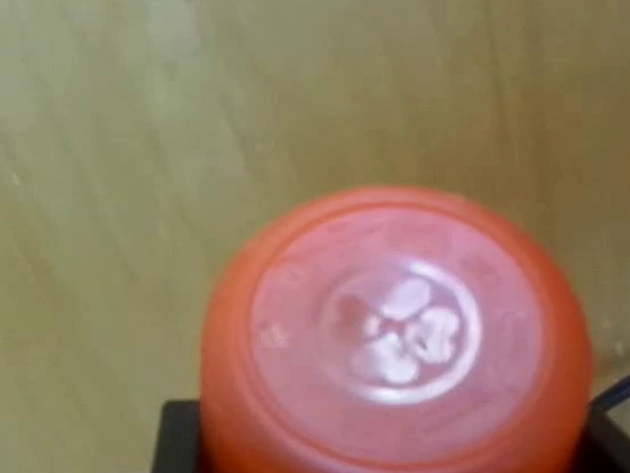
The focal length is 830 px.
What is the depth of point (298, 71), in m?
0.200
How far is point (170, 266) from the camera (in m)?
0.234
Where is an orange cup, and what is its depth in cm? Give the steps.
Position in the image: (397, 353)
Edges: (200, 406), (586, 406)
Span in pixels = 586 - 200 = 386 px
Actual span ~ 6.5 cm
Depth = focal length * actual span / span in pixels = 830 * 6.5 / 386 = 14.0 cm
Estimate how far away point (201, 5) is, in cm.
19.8
